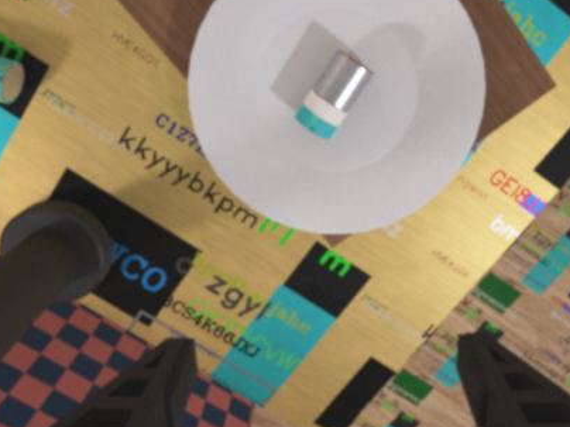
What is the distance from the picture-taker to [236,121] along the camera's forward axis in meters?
0.449

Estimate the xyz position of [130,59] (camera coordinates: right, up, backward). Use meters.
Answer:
(-0.122, 0.122, -0.448)

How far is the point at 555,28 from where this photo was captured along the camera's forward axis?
0.413 meters

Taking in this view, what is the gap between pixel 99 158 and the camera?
1.575 ft

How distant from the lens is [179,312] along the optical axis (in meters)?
0.529

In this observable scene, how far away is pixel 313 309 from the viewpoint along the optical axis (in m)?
0.518

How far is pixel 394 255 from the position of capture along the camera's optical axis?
1.616 ft

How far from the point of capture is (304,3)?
415 millimetres

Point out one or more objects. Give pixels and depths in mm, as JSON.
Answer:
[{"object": "plate", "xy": [288, 55], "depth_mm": 432}, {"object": "battery", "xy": [333, 95], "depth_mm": 408}]

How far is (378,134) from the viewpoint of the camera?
17.70 inches
